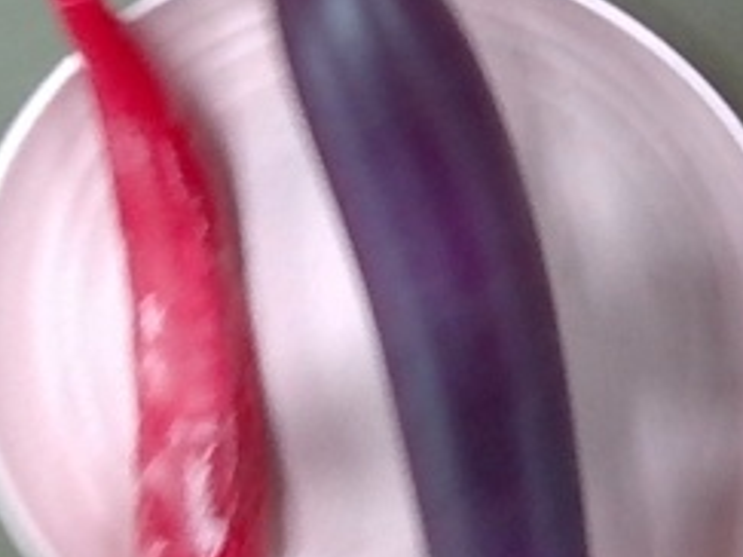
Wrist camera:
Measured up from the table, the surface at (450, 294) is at 0.06 m.
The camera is 0.27 m above the table.
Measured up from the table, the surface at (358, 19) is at 0.06 m.
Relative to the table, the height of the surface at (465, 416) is 0.07 m.
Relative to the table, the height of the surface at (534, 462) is 0.06 m.
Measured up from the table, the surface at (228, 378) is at 0.02 m.
